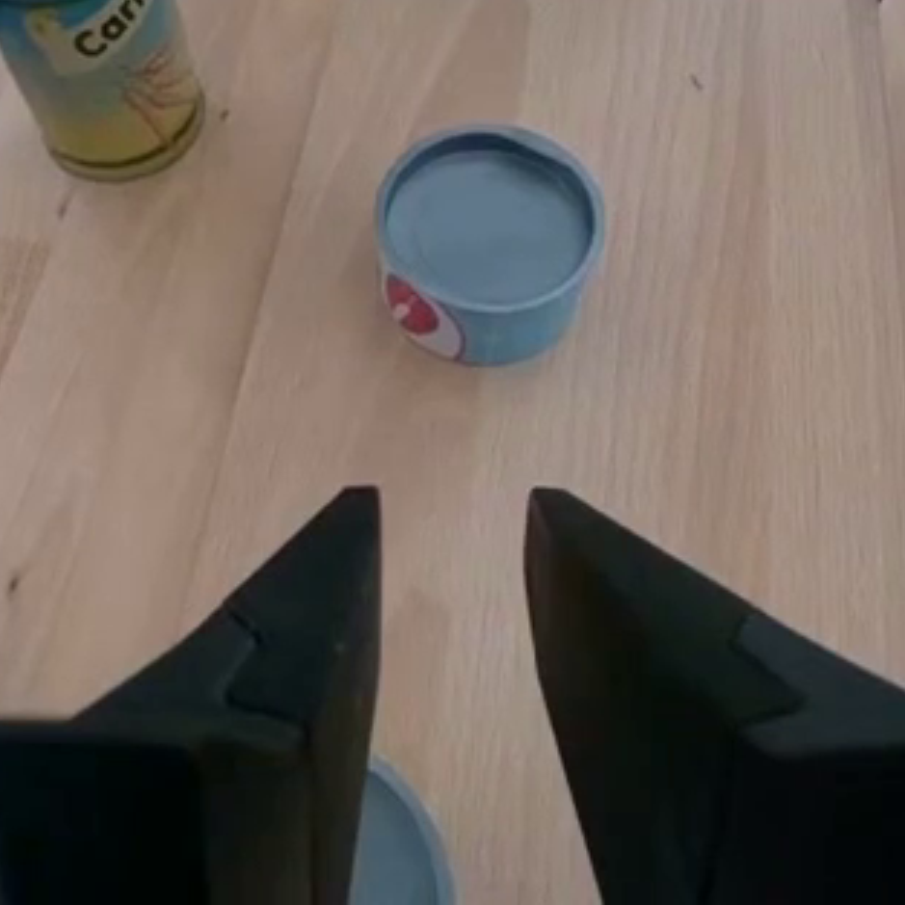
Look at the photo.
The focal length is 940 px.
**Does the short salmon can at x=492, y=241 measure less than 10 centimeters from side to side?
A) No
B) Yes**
B

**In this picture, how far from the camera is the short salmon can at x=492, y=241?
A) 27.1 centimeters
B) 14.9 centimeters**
A

